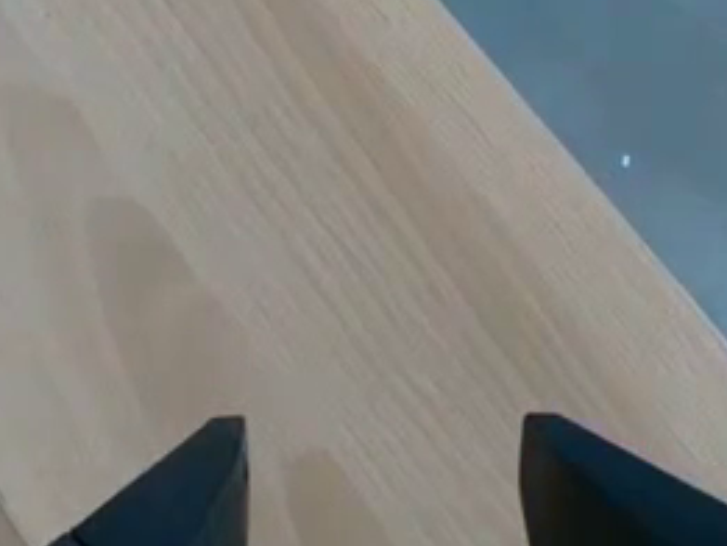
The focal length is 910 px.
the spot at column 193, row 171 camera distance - 27.2 centimeters.
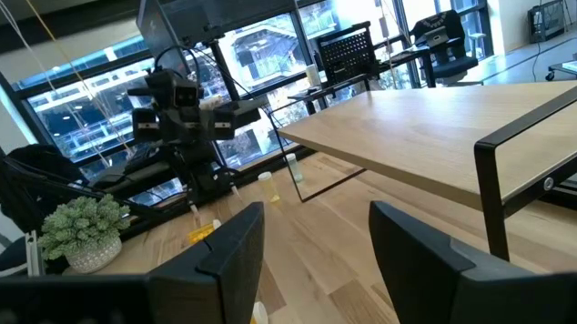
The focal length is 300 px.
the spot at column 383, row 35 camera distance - 369.2 centimeters.
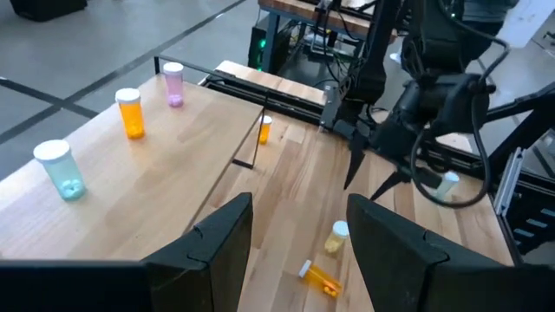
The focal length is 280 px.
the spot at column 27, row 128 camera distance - 160.3 centimeters.
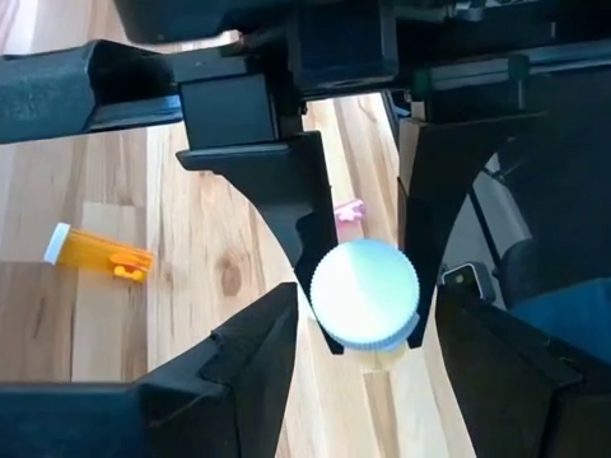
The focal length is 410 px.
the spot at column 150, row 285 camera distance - 31.3 centimeters.
